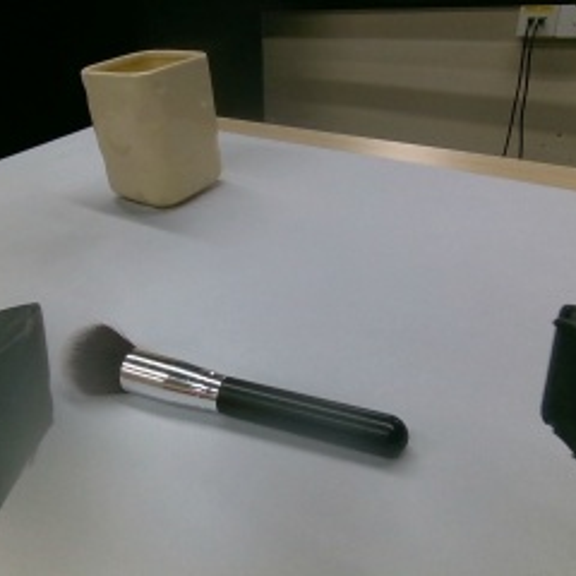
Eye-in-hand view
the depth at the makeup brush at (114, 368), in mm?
248 mm
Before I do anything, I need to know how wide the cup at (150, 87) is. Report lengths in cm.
9.8 cm
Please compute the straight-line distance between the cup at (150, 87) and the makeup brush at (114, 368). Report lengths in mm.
223 mm
